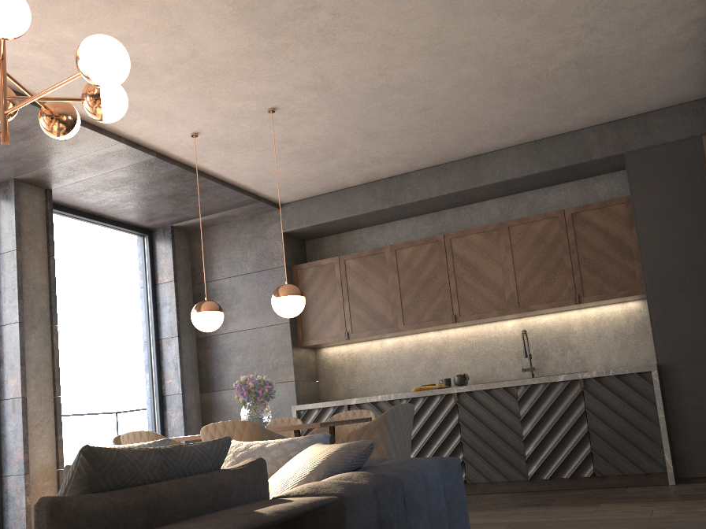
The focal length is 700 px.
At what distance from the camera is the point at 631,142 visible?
592 centimetres

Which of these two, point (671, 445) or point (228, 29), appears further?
point (671, 445)

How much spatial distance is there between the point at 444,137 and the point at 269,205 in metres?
2.07

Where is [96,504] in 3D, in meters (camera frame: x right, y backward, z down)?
(-0.54, -1.45, 0.51)

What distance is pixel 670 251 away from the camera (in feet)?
18.5

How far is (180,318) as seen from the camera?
293 inches

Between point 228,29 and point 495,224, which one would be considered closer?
point 228,29

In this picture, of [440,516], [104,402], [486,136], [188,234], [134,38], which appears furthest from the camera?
[188,234]

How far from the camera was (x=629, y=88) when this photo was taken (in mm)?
5423

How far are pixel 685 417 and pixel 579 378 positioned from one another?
2.80 feet

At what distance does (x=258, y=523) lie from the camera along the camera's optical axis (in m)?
1.55

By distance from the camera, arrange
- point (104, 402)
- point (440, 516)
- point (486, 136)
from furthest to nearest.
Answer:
point (104, 402) → point (486, 136) → point (440, 516)

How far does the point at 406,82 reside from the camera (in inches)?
196

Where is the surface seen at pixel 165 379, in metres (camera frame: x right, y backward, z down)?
(-1.98, -7.29, 1.21)

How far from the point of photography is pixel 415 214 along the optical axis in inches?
281

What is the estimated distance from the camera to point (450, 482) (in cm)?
269

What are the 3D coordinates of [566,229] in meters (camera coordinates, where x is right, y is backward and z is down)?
(1.89, -6.18, -0.31)

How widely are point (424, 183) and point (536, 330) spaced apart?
1748 mm

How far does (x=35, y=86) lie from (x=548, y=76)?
347cm

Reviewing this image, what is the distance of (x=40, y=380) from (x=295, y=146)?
2.84m

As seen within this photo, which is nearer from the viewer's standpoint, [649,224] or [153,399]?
[649,224]

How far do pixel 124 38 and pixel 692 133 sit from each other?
438cm

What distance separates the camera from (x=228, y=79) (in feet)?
15.5
